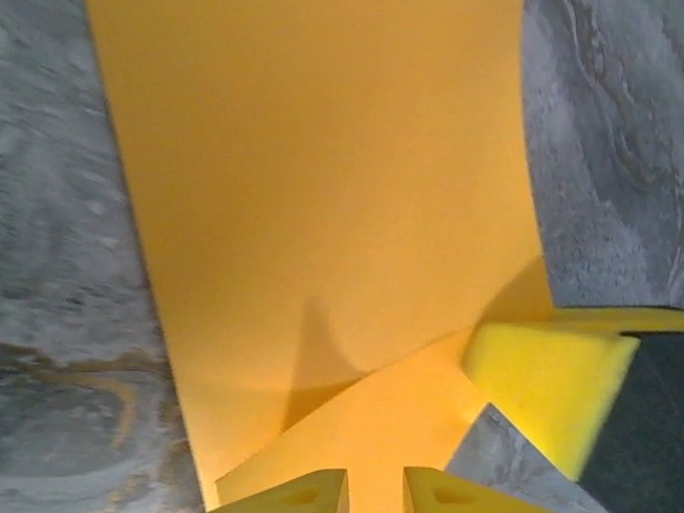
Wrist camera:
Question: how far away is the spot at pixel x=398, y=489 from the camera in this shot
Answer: 6.3 in, roughly.

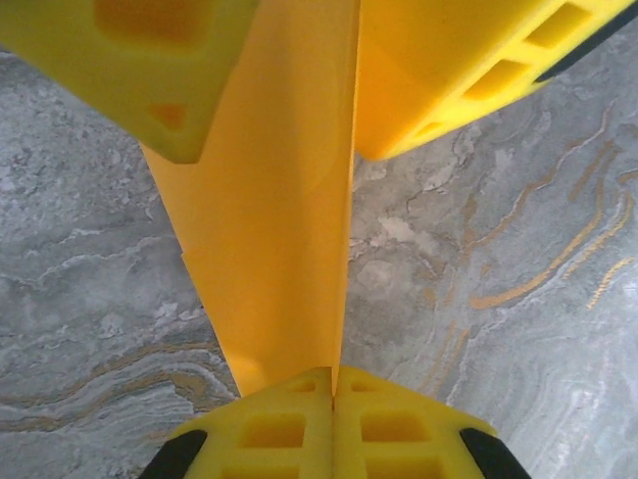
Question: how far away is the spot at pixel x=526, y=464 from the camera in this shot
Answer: 3.6 in, roughly.

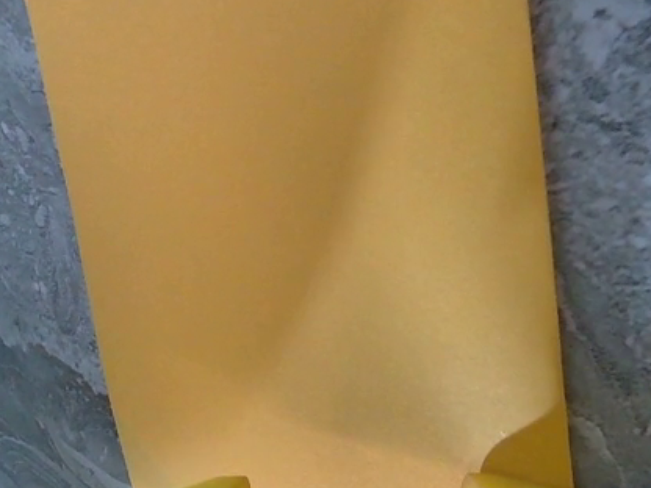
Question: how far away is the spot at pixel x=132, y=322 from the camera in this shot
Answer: 5.1 in, roughly.

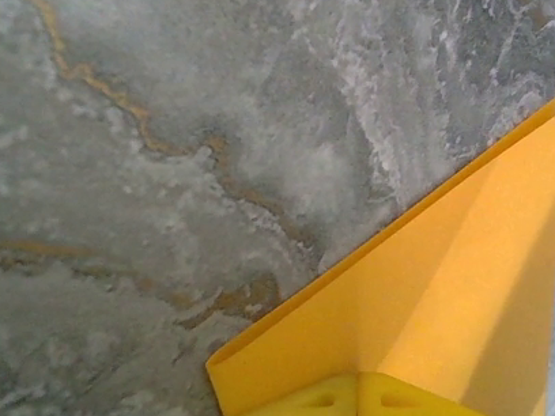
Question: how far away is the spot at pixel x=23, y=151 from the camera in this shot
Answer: 2.0 in, roughly.

